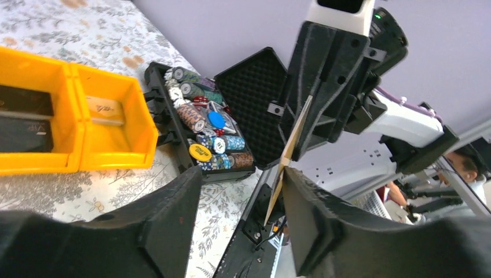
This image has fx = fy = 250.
Prompt: From the tips of the fingers, how far forward along the approach axis is the yellow bin at x=116, y=138? Answer in cm. No need to be exact. Digits only.
Response: 23

Prompt: Left or right: where is the yellow bin at x=116, y=138 relative to the jaws?
Response: left

